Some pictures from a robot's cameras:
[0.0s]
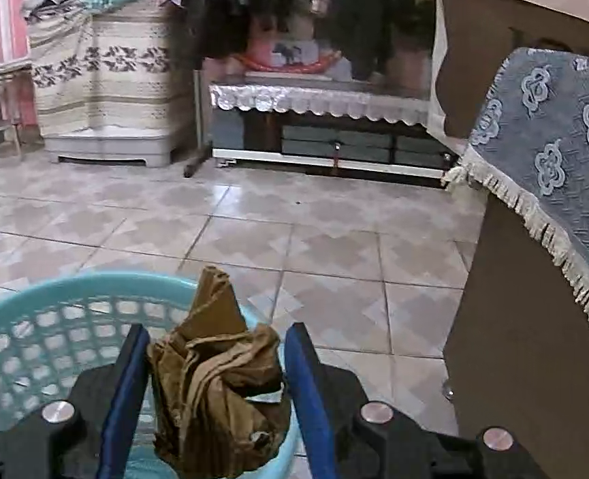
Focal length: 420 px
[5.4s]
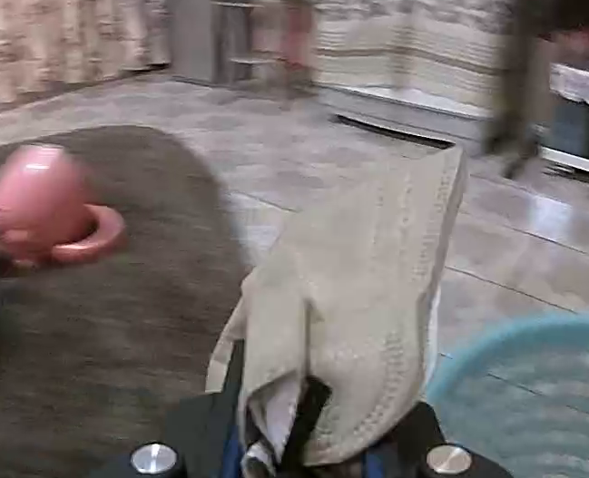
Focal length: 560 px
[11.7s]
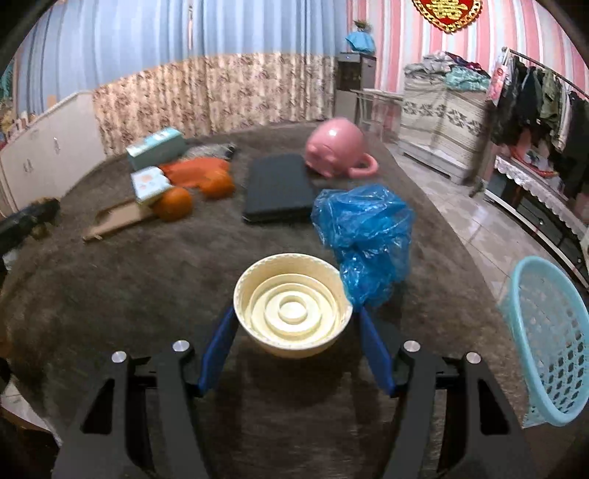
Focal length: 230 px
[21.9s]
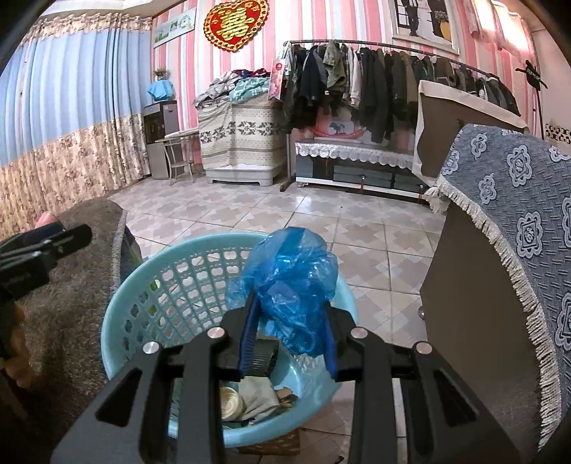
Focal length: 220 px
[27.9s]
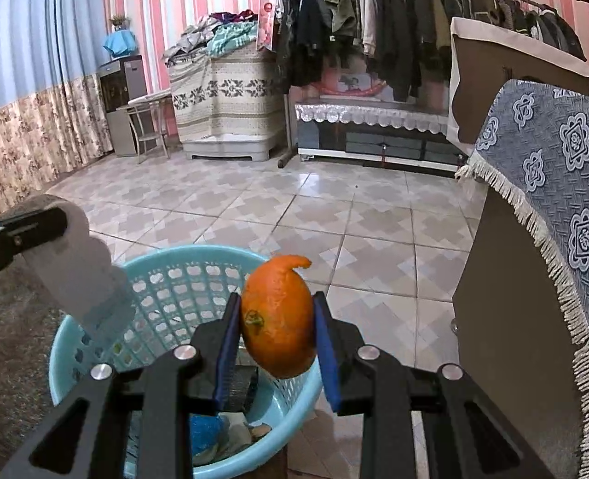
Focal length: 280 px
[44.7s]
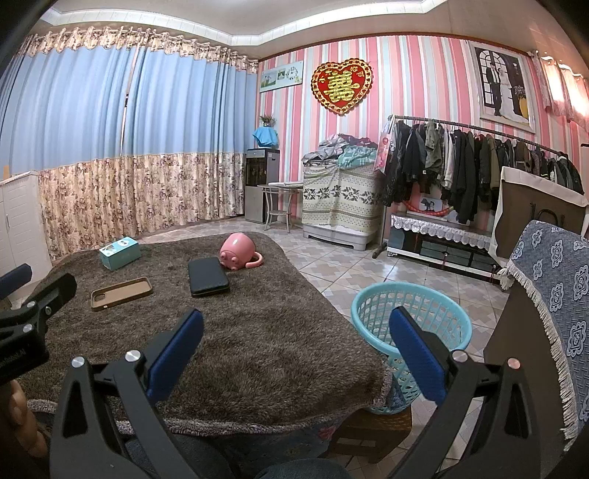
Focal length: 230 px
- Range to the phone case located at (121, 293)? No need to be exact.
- around 0.4 m
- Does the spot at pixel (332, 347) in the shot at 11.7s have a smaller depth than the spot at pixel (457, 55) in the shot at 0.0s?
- yep
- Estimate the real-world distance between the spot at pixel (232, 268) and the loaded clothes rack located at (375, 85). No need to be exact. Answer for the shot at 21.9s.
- around 1.6 m
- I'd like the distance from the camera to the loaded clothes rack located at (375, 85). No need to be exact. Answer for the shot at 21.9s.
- around 1.2 m
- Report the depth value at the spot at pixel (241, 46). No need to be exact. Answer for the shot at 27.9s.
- around 1.4 m
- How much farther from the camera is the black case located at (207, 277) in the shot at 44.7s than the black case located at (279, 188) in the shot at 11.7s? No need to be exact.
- 0.2 m
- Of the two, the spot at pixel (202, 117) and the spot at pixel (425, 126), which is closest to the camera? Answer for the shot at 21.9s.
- the spot at pixel (425, 126)
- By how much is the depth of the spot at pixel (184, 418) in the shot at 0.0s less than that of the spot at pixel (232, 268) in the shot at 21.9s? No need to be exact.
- 0.2 m
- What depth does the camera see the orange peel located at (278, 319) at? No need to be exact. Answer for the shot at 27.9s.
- around 0.1 m
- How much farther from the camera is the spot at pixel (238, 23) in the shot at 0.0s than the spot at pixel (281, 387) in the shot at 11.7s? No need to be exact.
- 1.6 m
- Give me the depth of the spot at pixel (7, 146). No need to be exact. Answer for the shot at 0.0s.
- around 2.2 m
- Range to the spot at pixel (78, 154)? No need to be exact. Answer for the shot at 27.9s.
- around 2.1 m
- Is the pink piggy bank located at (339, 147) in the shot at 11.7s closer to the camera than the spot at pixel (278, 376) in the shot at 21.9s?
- yep
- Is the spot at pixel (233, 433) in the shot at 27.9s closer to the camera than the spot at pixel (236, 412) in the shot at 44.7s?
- nope
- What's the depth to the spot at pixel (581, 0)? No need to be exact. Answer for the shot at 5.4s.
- around 1.5 m
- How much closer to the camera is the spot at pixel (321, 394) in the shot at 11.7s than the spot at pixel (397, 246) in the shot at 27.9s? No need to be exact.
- 1.0 m
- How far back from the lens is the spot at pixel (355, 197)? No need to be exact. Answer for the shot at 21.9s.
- around 1.7 m
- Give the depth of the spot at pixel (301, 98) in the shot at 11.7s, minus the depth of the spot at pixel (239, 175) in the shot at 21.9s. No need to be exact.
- 0.4 m
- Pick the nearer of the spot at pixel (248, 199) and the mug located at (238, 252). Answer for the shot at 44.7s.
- the mug located at (238, 252)
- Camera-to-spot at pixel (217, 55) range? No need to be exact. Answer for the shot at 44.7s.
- around 2.2 m
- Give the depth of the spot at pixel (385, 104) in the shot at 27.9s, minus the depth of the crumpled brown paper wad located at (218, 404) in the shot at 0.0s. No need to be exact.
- 1.6 m
